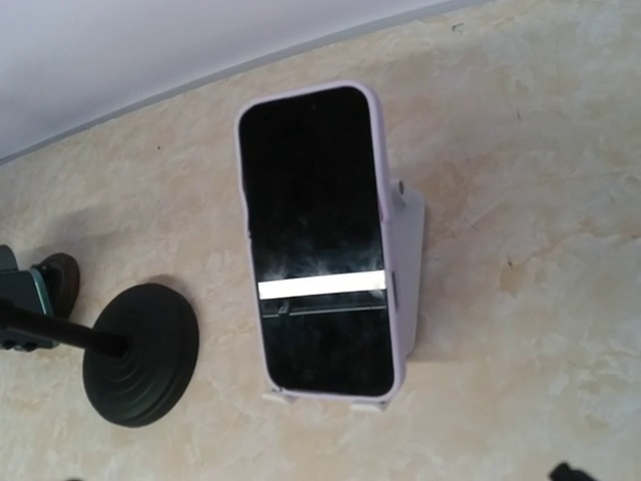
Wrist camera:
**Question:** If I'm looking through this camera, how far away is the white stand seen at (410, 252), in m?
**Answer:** 0.300 m.

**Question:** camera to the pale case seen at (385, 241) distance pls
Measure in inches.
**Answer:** 8.8 in.

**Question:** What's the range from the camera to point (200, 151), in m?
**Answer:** 0.455 m.

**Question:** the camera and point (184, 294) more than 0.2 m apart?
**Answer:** Yes.

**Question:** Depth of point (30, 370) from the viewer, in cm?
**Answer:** 44.2 cm.

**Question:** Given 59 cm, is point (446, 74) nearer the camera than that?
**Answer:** Yes.

